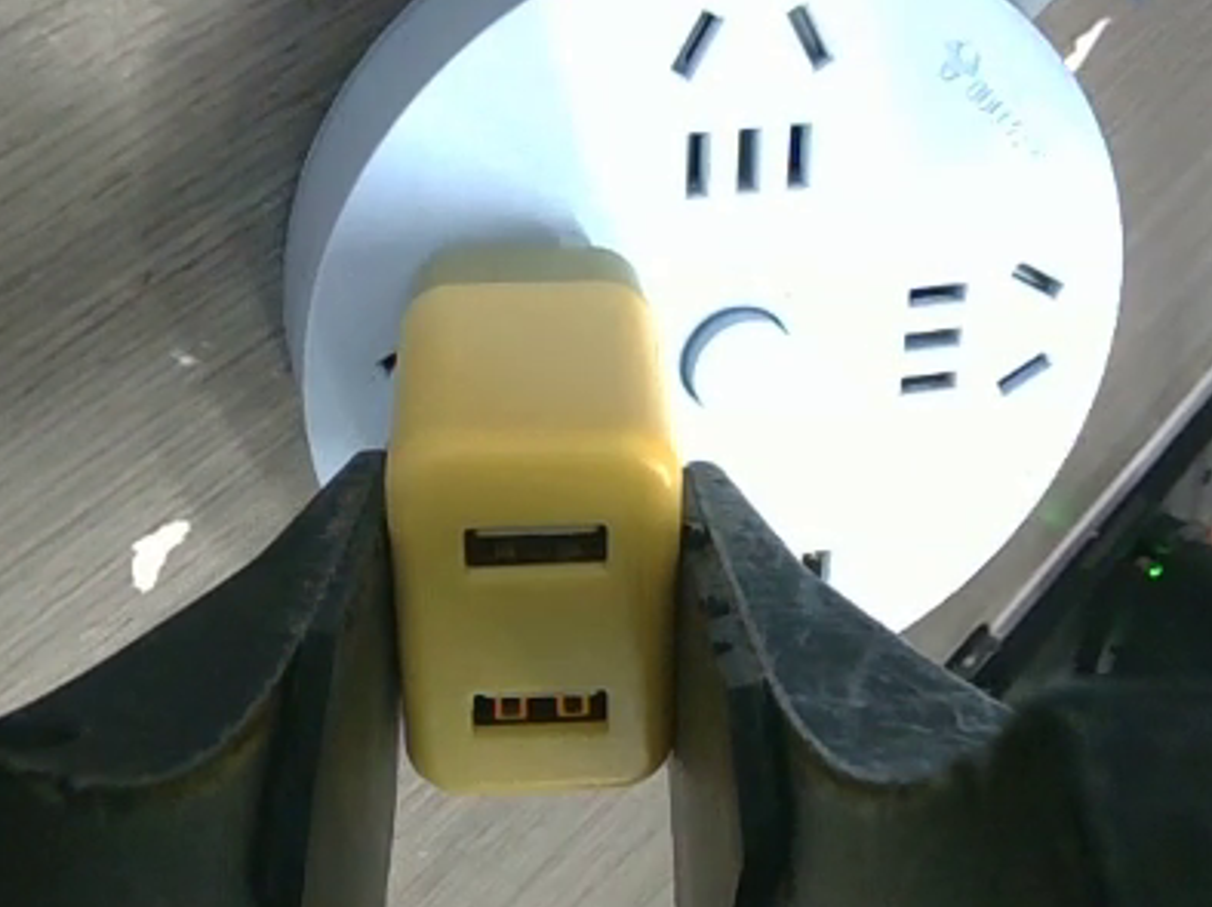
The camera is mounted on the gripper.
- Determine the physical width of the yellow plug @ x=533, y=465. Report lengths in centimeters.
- 2.5 cm.
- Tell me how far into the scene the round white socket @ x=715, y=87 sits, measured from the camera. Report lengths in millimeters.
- 147 mm.
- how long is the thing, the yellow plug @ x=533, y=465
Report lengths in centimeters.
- 5.4 cm.
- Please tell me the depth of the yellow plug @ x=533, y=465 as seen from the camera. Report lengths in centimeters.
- 11.3 cm.
